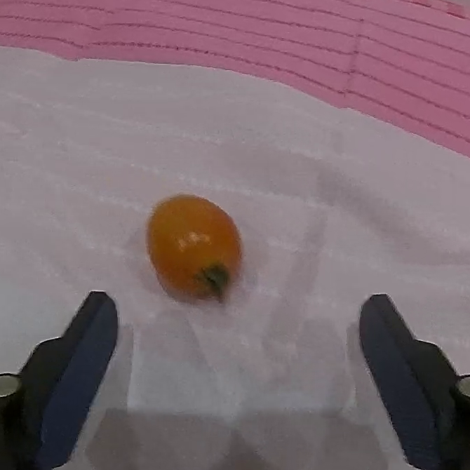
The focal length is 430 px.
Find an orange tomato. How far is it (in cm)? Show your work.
Location: (193, 244)
Endpoints: (190, 296), (198, 197)
Size in pixels = sqrt((198 - 190)^2 + (296 - 197)^2) = 99 px
Physical size ≈ 3.1 cm
Depth = focal length * physical size / size in pixels = 430 * 3.1 / 99 = 13.5 cm
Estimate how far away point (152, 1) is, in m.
0.252
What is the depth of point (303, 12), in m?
0.249
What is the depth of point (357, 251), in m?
0.150
